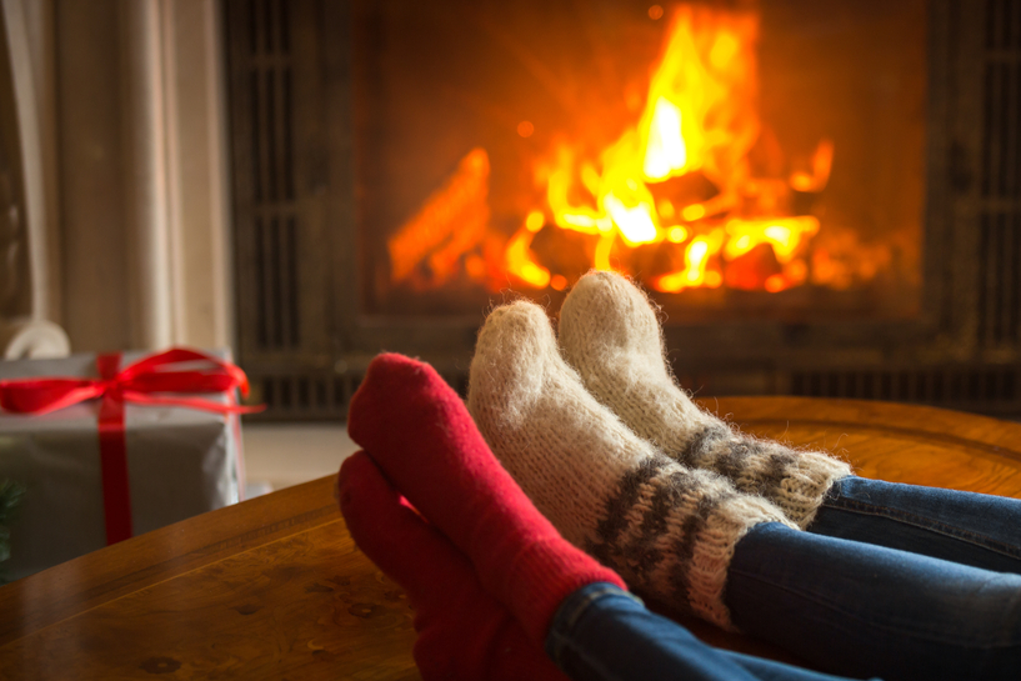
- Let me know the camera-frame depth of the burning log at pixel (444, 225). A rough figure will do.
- 6 feet
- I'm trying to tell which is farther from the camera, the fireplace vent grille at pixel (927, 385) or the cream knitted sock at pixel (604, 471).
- the fireplace vent grille
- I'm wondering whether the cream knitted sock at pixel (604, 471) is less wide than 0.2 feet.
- no
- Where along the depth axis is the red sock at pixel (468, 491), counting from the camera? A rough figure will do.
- 3 feet
